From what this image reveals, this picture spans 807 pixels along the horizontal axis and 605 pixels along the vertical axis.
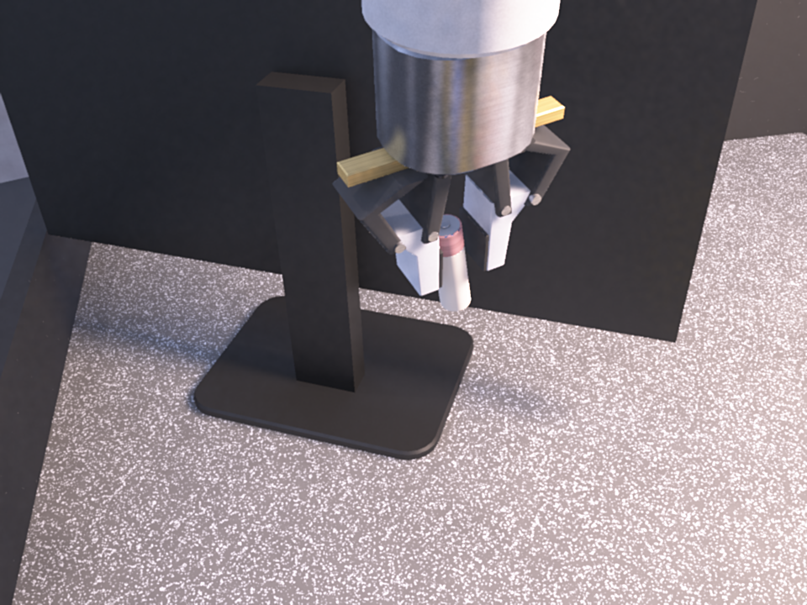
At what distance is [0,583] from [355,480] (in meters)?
0.252

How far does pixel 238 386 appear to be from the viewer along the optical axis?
699 millimetres

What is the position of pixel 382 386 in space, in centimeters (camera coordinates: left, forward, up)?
(1.8, 69.5, -7.3)

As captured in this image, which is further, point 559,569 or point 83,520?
point 83,520

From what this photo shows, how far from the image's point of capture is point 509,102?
27.9 cm

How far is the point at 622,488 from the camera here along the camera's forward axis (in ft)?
2.009

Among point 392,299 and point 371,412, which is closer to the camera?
point 371,412

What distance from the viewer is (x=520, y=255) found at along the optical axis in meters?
0.587

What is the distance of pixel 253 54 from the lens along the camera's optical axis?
1.831 feet

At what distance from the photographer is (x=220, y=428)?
673mm

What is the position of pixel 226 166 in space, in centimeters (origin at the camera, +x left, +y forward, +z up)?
(13.8, 62.3, 10.6)

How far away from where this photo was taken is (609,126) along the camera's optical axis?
20.07 inches

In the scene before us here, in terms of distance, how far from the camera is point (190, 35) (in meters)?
0.565

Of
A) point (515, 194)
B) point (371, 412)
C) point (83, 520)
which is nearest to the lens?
point (515, 194)

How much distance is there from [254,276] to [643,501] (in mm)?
456

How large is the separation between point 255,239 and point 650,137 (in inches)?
12.63

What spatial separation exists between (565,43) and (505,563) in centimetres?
35.0
